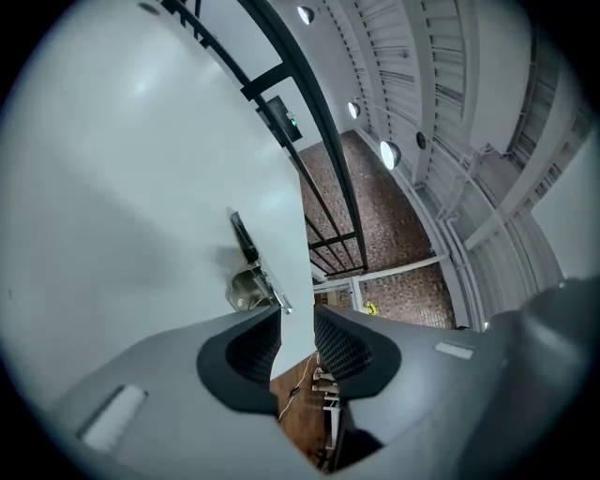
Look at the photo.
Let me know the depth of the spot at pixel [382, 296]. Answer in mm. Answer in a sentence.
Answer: The spot at pixel [382, 296] has a depth from the camera of 2259 mm.
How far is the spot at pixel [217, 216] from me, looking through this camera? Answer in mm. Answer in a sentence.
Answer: From the viewpoint of this photo, the spot at pixel [217, 216] is 159 mm away.
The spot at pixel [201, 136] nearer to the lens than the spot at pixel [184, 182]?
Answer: no
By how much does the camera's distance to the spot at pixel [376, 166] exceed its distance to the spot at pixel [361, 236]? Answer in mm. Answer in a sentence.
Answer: Seen from the camera, the spot at pixel [376, 166] lies further off than the spot at pixel [361, 236] by about 2141 mm.
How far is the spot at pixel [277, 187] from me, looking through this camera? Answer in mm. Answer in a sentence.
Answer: The camera is separated from the spot at pixel [277, 187] by 342 mm.
